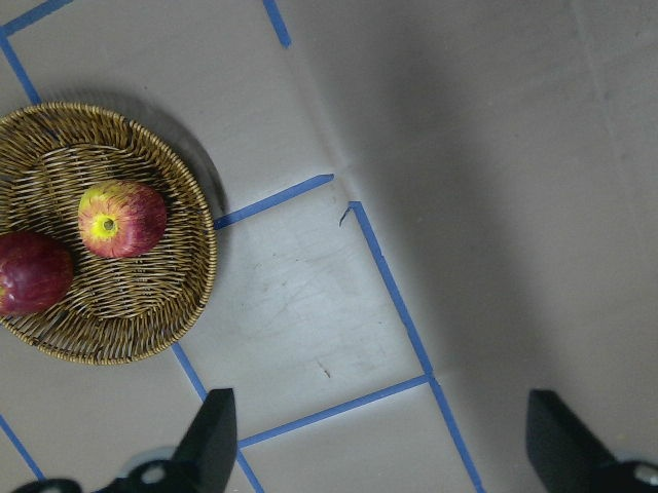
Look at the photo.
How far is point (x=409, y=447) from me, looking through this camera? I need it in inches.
21.0 inches

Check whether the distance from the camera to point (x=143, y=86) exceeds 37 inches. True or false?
false

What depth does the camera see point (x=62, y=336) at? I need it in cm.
48.6 centimetres

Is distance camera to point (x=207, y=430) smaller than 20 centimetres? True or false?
true

